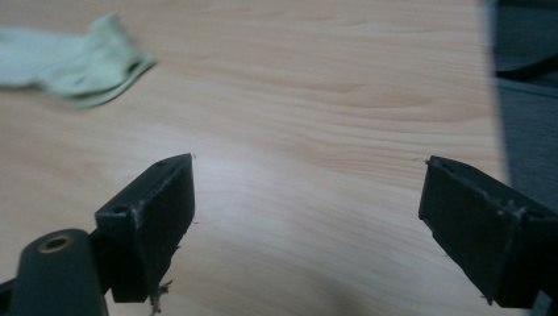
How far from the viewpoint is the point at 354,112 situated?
0.203 meters

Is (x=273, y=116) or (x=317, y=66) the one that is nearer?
(x=273, y=116)

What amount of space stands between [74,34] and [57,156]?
0.174m

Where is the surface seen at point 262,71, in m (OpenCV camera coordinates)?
(-0.013, -0.071, 0.237)

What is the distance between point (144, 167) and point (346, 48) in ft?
0.633

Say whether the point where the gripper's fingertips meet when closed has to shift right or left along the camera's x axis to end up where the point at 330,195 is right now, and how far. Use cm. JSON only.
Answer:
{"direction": "right", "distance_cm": 2.1}

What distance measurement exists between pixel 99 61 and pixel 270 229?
210 millimetres

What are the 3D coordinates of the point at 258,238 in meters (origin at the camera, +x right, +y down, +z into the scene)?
(-0.010, 0.042, 0.149)

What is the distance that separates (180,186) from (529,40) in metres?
1.599

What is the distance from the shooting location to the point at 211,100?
0.218m

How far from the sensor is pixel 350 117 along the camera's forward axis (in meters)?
0.200

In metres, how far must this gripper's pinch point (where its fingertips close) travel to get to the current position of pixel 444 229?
0.051

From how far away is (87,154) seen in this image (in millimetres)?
191

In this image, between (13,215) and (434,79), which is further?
(434,79)

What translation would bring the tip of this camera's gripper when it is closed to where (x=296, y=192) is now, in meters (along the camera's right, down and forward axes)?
(0.002, 0.014, 0.052)

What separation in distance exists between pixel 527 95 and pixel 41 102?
1.303m

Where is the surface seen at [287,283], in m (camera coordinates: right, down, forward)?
(0.004, 0.060, 0.135)

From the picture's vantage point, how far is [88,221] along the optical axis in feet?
0.523

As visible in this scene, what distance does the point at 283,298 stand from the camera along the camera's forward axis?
132 millimetres

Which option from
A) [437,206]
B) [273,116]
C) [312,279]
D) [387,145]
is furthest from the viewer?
[273,116]

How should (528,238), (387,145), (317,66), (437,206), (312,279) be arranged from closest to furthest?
(528,238)
(437,206)
(312,279)
(387,145)
(317,66)

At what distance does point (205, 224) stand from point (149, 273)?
0.088 meters

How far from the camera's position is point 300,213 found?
15.7 centimetres

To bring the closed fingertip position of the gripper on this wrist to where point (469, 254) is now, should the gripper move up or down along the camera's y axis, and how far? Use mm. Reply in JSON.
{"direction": "down", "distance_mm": 19}

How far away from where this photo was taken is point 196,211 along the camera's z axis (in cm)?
16.0

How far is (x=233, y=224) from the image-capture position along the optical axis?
6.10 inches
